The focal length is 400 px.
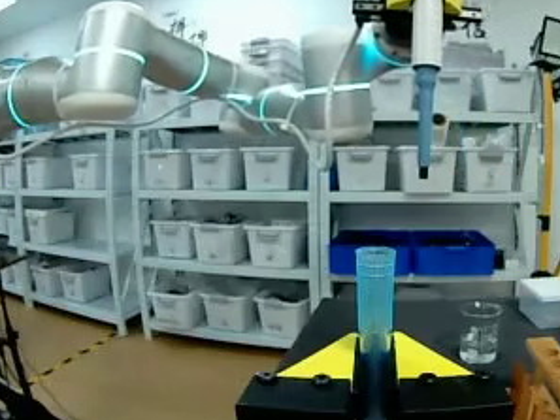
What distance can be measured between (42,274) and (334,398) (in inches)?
135.97

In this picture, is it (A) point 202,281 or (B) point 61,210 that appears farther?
(B) point 61,210

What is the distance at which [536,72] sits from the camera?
163.6cm

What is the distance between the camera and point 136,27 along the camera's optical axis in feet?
1.835

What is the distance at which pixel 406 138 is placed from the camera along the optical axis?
224.6 centimetres

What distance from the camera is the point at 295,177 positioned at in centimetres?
222.1

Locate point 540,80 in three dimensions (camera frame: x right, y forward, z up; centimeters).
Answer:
(127.8, 160.9, 66.5)

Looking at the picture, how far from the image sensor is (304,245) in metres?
2.256

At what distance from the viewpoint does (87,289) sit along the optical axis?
2.802m

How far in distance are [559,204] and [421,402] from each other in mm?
2624

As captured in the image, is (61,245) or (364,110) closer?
(364,110)

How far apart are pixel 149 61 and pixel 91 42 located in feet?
0.382

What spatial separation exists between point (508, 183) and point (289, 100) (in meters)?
1.579

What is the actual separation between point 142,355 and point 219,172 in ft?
3.970

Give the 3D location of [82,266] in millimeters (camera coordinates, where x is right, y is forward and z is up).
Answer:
(-1633, 2931, -455)

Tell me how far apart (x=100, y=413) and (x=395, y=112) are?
2.095 metres

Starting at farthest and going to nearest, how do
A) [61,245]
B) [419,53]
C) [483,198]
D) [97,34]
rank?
1. [61,245]
2. [483,198]
3. [97,34]
4. [419,53]

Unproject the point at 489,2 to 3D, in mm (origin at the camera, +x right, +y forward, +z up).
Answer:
(1346, 2155, 1425)

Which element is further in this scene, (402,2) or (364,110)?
(364,110)

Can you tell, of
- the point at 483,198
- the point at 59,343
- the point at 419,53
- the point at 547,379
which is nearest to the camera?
the point at 419,53

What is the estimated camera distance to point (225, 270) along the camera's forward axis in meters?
2.249

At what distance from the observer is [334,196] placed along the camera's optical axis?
2040 millimetres

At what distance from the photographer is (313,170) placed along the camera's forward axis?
206.7 centimetres
